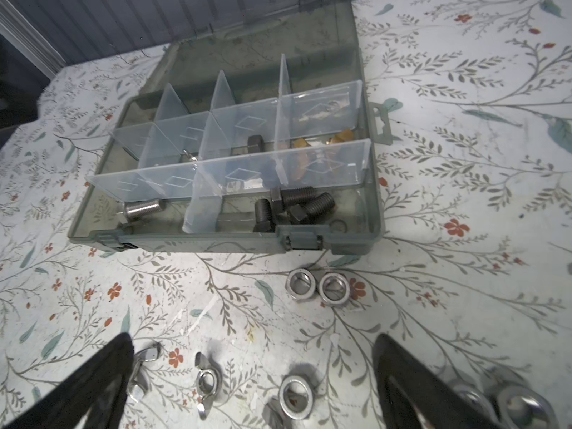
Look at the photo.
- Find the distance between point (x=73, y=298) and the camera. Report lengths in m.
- Roughly 0.246 m from the viewpoint.
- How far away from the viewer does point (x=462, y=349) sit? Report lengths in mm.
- Roughly 177 mm from the viewpoint.
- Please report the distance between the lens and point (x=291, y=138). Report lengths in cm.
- Maybe 27.0 cm.
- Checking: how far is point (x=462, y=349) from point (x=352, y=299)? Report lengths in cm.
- It's about 7.0 cm.
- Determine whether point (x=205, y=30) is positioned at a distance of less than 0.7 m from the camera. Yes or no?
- Yes.
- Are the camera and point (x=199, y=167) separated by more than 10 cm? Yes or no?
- Yes.
